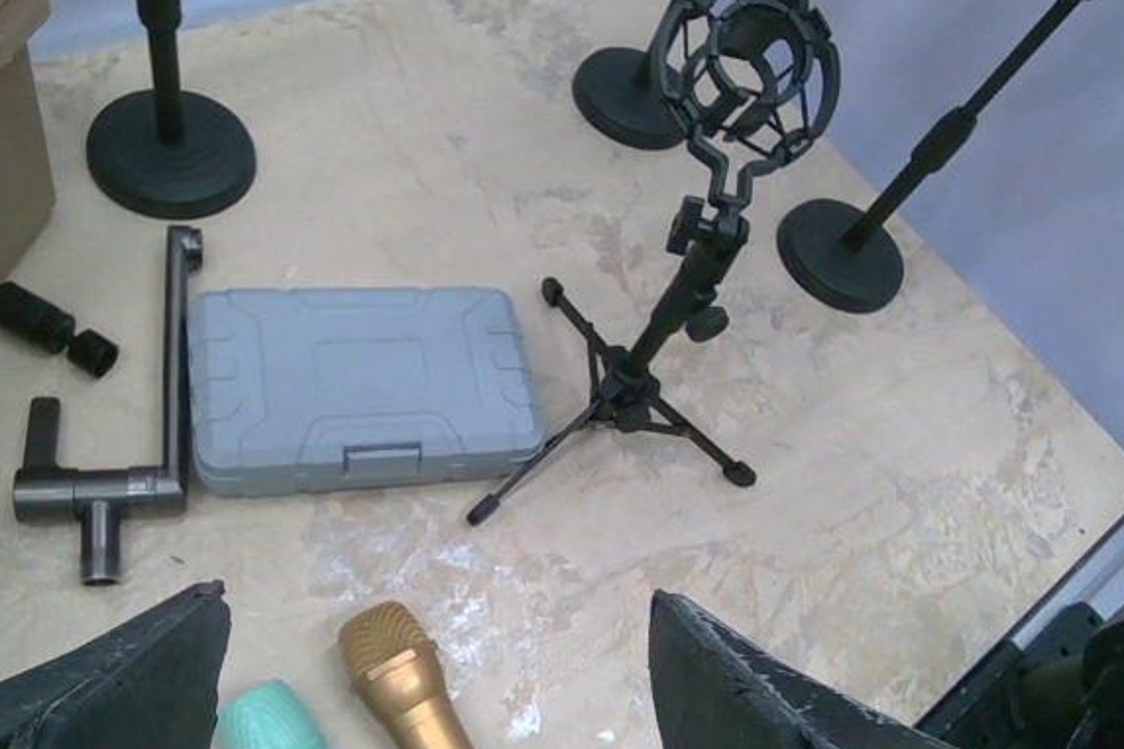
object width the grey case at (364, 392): 12.0 cm.
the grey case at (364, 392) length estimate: 19.1 cm.
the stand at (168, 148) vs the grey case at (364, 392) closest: The grey case.
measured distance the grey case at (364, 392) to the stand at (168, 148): 23.8 cm.
